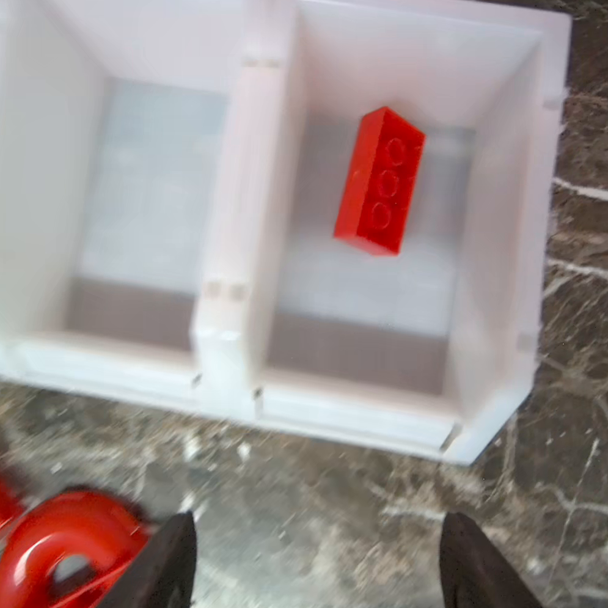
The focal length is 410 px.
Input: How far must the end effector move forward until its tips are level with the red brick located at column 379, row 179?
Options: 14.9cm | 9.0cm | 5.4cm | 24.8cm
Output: 14.9cm
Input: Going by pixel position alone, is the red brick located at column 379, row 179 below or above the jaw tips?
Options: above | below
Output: above
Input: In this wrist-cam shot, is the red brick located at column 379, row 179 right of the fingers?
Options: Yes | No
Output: Yes
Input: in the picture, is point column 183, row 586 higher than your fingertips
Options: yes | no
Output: no
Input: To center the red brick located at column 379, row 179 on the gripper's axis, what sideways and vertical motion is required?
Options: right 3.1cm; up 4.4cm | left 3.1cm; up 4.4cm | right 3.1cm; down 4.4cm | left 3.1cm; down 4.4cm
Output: right 3.1cm; up 4.4cm
